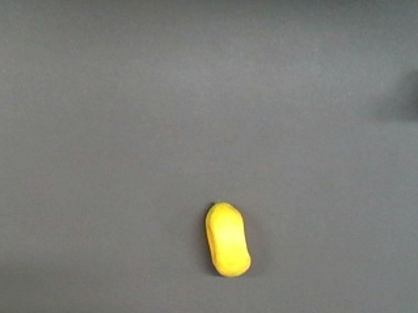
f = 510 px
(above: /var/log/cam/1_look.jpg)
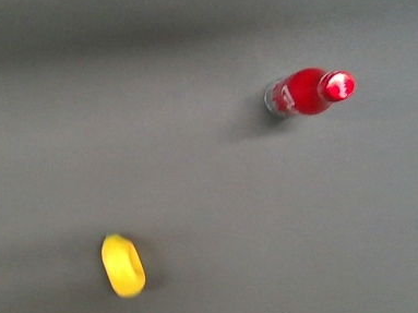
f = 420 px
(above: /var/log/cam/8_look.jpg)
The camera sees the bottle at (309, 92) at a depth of 45 cm.
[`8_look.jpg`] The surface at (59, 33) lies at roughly 54 cm from the camera.
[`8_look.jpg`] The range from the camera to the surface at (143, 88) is 56 cm.
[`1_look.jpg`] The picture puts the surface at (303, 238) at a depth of 62 cm.
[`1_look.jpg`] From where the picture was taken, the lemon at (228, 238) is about 55 cm away.
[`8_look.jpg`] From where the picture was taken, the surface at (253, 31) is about 58 cm away.
